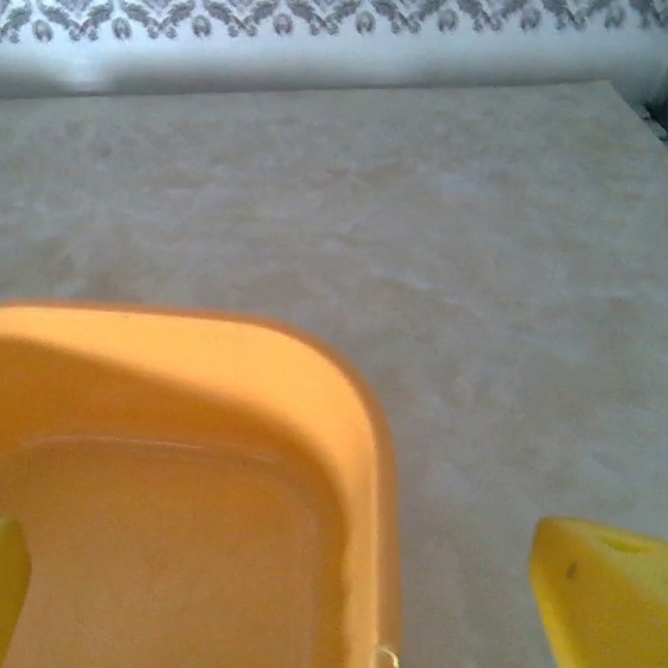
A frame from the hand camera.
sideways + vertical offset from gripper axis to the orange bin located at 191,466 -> left 1.3 inches, down 2.4 inches
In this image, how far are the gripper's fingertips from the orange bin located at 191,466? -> approx 4.7 inches
